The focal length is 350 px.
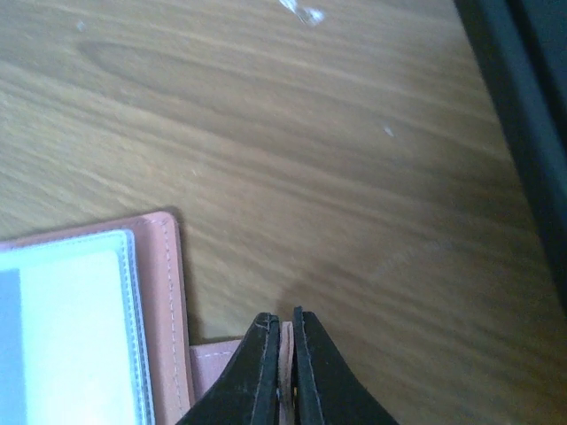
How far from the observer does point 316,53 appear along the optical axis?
105 millimetres

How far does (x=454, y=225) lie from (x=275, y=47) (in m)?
0.075

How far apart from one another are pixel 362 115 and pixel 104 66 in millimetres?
91

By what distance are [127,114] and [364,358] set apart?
0.107 m

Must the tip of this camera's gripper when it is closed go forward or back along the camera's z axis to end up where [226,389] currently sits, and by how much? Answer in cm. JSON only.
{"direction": "back", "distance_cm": 3.8}

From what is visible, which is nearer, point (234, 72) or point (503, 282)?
point (503, 282)

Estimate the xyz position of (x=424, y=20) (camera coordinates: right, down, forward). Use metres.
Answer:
(0.041, -0.056, 0.100)

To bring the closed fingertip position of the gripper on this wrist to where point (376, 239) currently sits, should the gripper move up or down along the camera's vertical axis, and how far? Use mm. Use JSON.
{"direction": "up", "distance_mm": 26}

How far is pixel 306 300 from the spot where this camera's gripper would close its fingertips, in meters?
0.010

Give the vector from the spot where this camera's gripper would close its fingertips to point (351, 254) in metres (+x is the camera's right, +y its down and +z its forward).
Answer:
(0.018, -0.021, 0.002)

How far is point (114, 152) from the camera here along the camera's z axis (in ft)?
0.379

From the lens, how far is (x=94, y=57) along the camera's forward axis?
121mm

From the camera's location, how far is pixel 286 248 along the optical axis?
10.1 centimetres

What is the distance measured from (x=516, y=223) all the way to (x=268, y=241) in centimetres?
6.7

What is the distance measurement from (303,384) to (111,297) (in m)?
0.068

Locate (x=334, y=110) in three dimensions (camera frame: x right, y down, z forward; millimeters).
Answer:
(15, -31, 103)

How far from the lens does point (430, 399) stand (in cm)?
9.0

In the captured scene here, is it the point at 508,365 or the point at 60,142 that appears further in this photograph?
the point at 60,142

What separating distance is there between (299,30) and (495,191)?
0.075m

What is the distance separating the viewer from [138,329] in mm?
100

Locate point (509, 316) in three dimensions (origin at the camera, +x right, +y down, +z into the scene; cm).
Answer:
(5.8, 2.6, 8.8)

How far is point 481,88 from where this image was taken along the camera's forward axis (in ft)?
0.312

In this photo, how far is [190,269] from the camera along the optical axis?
0.348 feet

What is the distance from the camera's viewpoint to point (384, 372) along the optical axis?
93 mm
